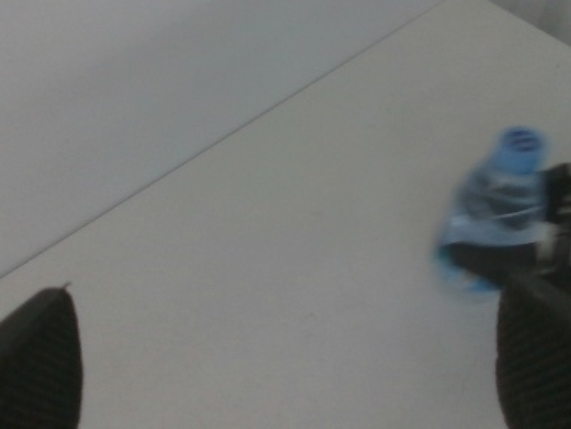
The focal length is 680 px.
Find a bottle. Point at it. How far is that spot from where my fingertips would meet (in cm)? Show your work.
Where the fingertips would meet: pixel (287, 335), depth ≈ 11.9 cm
Bottle: pixel (496, 217), depth ≈ 48.7 cm
Forward = object depth - fingertip depth = 48.7 - 11.9 = 36.8 cm
Right of the fingertips ≈ 16.0 cm
Down from the fingertips ≈ 1.2 cm
Distance = sqrt(forward^2 + right^2 + down^2) = sqrt(36.8^2 + 16.0^2 + 1.2^2) = 40.1 cm
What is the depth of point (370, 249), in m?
0.64
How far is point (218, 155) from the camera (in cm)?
72.9
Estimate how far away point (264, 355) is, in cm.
57.9
